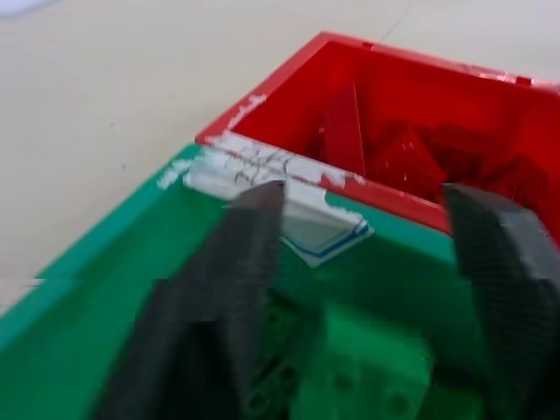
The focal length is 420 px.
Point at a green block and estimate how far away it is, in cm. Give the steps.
Pixel: (371, 366)
Edge pixels: (310, 361), (422, 400)
Span in the image = √((422 − 310)² + (400 − 361)²) = 119 px
Actual span ≈ 4.1 cm
Distance = focal length × actual span / span in the image = 420 × 4.1 / 119 = 14.5 cm
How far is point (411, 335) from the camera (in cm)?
15.6
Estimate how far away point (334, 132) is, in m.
0.227
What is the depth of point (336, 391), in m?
0.138
